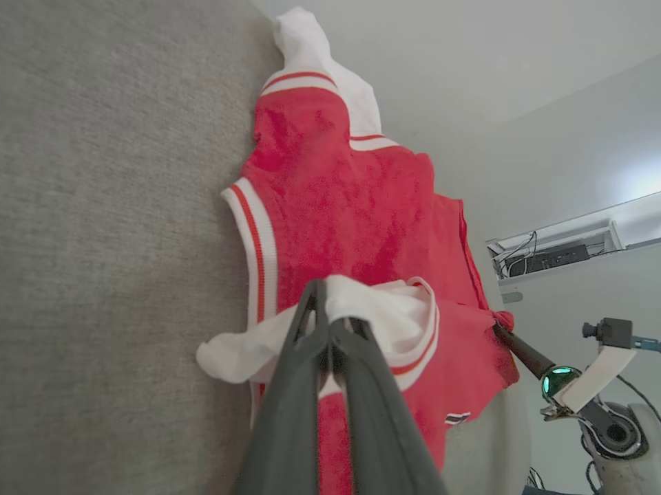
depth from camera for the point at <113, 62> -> Around 0.149 m.
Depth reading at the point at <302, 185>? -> Around 0.189 m.
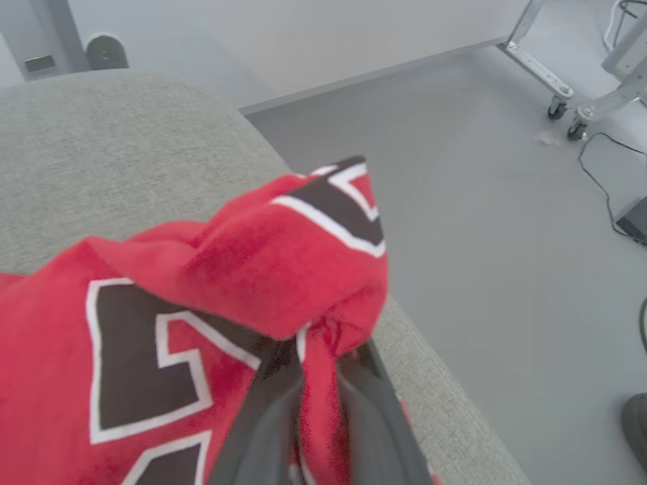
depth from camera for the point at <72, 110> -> Around 0.298 m.
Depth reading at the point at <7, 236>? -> Around 0.219 m.
